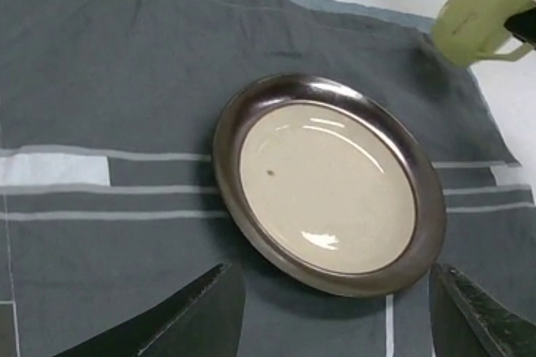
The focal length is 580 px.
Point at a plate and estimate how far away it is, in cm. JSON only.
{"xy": [326, 181], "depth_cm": 51.4}
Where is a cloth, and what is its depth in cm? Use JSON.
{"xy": [102, 77], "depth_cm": 45.5}
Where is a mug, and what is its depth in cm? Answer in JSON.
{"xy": [470, 33], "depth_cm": 60.3}
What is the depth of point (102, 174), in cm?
41.6
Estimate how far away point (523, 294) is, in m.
0.575
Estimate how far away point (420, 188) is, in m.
0.546
